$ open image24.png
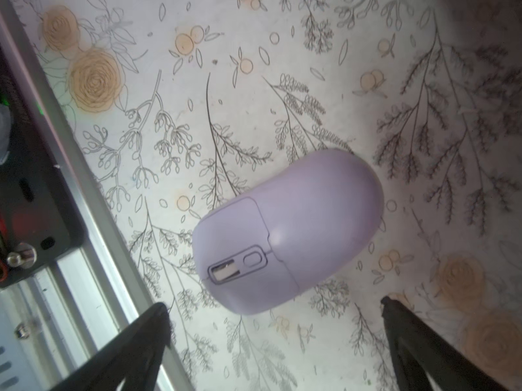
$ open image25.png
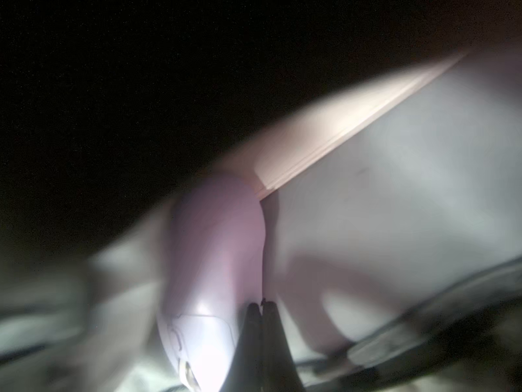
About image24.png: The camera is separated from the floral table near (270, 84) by 0.133m.
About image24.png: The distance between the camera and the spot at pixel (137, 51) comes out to 0.147m.
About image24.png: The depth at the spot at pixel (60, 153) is 0.158m.
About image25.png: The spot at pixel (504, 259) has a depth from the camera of 0.077m.
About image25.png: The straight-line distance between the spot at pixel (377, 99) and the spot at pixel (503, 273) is 0.074m.
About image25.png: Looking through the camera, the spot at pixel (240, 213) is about 0.091m away.
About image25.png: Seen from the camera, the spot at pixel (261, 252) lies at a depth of 0.099m.
